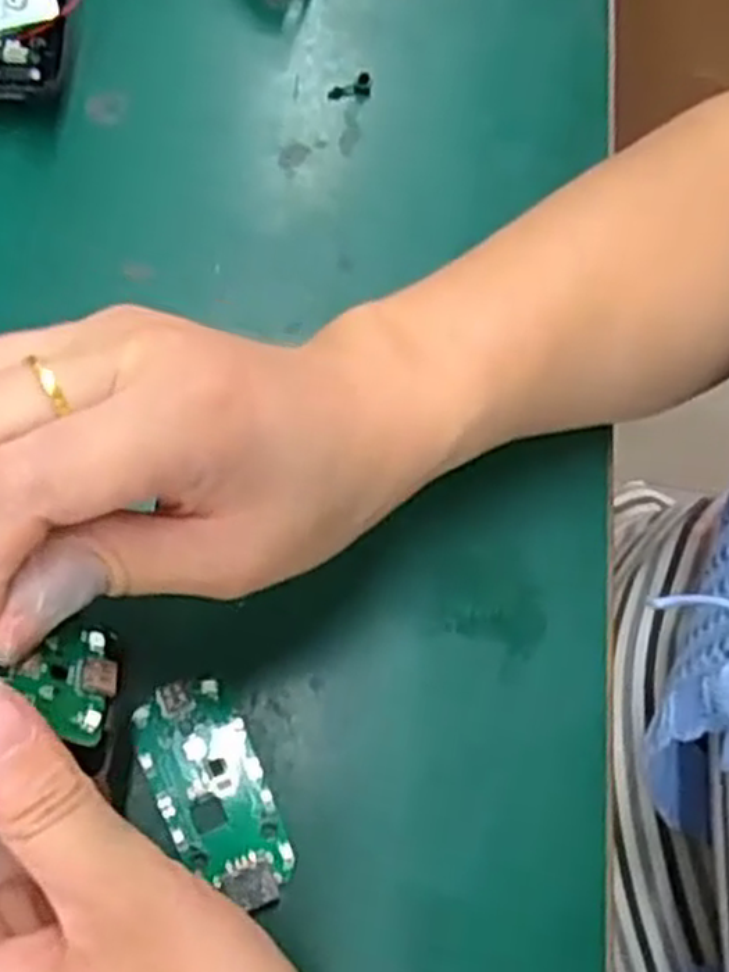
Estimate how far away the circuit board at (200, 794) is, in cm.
28.3
